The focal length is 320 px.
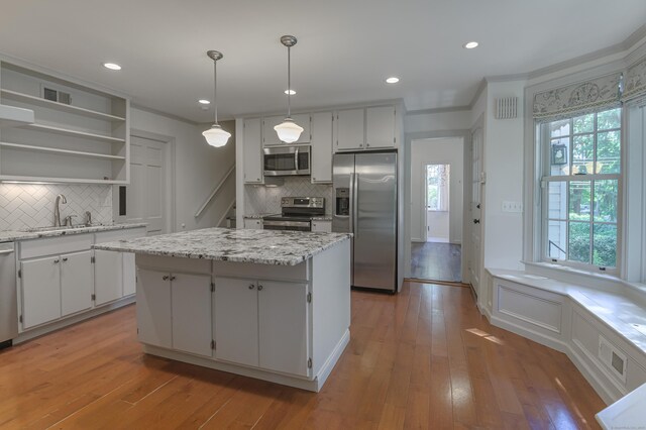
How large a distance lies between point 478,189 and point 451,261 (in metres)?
2.62

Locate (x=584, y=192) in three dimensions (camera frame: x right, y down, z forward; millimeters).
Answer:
(2366, -205, 2887)

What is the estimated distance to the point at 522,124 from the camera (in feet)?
10.6

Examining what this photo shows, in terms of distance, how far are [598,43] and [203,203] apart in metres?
5.35

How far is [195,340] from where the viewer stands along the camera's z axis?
227 cm

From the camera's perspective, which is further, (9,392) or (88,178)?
(88,178)

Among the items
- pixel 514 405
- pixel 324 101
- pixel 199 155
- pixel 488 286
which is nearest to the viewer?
pixel 514 405

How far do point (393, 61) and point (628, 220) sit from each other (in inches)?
92.0

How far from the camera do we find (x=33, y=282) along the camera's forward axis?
2.76m

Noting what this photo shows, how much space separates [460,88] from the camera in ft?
12.1

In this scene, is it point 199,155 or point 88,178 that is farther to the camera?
point 199,155

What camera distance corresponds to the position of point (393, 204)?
13.3 ft

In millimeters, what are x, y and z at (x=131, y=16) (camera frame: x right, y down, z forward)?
(-1349, -1399, 2254)

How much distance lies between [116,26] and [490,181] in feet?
11.8

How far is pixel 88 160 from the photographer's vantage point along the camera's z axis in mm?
3729

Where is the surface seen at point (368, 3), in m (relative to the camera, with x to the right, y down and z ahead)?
(0.30, -1.39, 2.10)

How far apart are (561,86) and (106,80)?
4.56 meters

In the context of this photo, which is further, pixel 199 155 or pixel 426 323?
pixel 199 155

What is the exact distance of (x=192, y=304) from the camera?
2250 mm

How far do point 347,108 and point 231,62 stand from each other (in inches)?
70.3

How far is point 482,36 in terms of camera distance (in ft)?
8.25

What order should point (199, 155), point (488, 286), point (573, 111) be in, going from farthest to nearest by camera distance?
1. point (199, 155)
2. point (488, 286)
3. point (573, 111)

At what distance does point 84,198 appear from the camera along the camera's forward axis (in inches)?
145
